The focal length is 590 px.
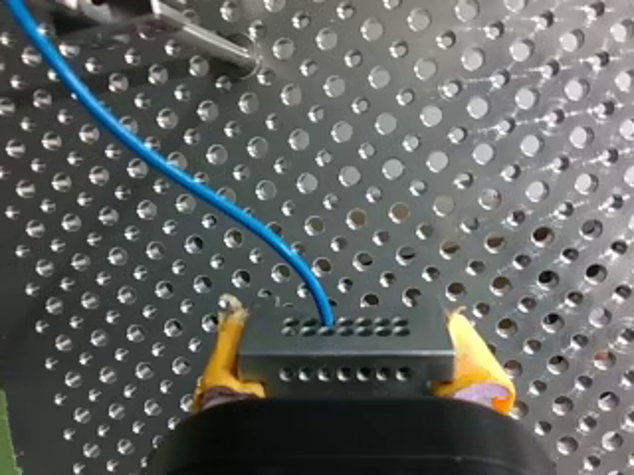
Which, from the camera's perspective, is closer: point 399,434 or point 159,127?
point 399,434

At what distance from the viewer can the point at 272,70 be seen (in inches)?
10.66

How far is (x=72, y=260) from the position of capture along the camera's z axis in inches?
11.94

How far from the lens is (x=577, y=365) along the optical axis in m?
0.268

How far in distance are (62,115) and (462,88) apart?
0.188m

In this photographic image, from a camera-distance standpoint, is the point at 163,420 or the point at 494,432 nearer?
the point at 494,432

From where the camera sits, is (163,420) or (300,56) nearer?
(300,56)

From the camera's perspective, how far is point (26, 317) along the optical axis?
0.313m

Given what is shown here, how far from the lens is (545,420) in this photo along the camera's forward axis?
27.4 centimetres

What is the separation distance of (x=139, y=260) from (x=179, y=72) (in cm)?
9.2

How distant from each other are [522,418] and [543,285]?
6.4 centimetres

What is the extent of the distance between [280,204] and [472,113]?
0.313 ft

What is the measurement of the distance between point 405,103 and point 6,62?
190 millimetres

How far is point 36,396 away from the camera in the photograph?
1.049ft

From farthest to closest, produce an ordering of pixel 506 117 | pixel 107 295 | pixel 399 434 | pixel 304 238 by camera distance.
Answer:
pixel 107 295 > pixel 304 238 > pixel 506 117 > pixel 399 434

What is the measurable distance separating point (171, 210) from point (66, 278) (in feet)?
0.221

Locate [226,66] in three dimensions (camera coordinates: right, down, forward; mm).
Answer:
(-41, -77, 274)

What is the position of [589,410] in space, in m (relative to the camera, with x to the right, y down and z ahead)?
(0.125, 0.080, 0.270)

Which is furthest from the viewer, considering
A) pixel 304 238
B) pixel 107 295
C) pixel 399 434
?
pixel 107 295

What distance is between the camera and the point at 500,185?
0.261 m

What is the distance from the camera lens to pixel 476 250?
267mm

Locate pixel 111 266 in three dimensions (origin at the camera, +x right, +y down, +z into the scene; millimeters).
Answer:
(-102, 14, 300)

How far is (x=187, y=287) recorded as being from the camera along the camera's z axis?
0.967ft
